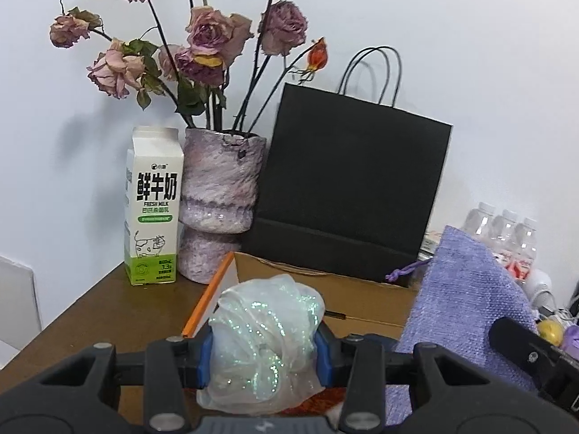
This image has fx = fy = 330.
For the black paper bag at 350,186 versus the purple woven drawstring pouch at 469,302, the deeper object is the black paper bag.
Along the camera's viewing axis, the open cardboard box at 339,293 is 49.3 cm out.
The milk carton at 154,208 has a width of 7.8 cm.
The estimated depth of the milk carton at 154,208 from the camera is 45.1 cm.
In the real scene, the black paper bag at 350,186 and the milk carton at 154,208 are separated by 27.9 cm, point to point.
